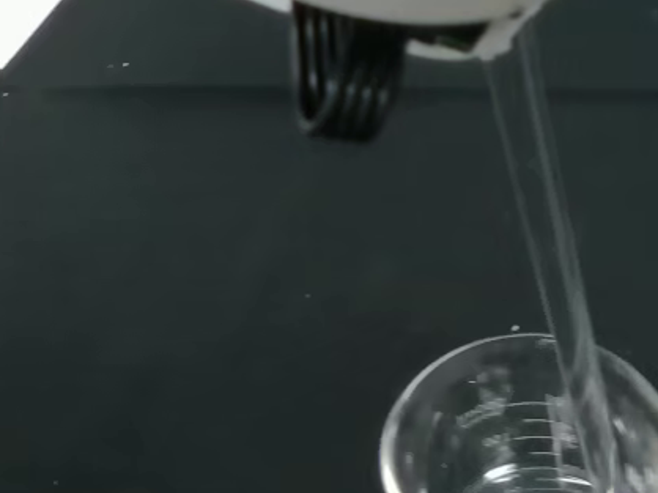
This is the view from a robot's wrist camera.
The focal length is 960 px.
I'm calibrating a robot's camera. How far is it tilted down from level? ~44 degrees.
